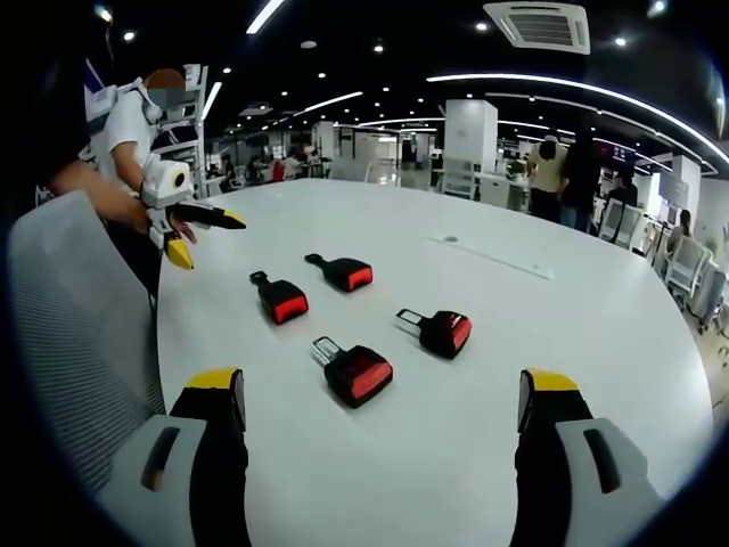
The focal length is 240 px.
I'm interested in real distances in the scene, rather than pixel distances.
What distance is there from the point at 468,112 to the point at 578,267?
510.6 cm

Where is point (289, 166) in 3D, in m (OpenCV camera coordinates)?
(-1.739, -2.191, 4.536)

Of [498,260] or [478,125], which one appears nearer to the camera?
[498,260]

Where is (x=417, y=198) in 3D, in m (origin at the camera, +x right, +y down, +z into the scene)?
(0.218, -0.354, 1.131)

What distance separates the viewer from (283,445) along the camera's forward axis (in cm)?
15.2

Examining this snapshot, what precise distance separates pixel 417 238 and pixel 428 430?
49.3cm

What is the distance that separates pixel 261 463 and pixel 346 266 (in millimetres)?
306

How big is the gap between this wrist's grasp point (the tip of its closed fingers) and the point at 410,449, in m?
0.09

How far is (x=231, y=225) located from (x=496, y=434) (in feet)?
1.39

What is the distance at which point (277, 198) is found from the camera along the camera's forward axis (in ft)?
3.54

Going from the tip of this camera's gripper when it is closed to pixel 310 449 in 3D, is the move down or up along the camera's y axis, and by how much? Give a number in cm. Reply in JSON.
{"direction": "down", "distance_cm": 8.3}

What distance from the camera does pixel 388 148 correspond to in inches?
236.30

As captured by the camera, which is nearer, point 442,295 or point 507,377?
point 507,377

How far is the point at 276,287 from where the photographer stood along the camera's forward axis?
326 mm

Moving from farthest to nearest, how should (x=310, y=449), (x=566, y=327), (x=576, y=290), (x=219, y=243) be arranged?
(x=219, y=243)
(x=576, y=290)
(x=566, y=327)
(x=310, y=449)

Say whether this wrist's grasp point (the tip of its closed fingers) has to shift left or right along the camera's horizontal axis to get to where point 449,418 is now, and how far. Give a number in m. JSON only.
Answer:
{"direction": "right", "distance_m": 0.065}

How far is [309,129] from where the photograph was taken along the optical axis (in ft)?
20.26

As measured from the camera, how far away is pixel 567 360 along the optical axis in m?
0.22

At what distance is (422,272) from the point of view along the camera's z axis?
1.441 feet

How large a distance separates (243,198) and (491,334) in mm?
1362

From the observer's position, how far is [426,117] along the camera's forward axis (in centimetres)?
563.2

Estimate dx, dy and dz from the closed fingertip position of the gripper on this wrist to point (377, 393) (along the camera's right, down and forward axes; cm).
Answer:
(0.1, 5.3, 8.1)

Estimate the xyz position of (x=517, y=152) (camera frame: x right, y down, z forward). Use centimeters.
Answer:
(424.3, -348.9, 552.2)

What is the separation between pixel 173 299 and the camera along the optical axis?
0.33 m

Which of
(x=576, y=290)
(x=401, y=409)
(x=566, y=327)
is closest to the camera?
(x=401, y=409)

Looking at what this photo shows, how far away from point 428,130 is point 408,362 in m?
7.02

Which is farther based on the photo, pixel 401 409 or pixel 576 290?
pixel 576 290
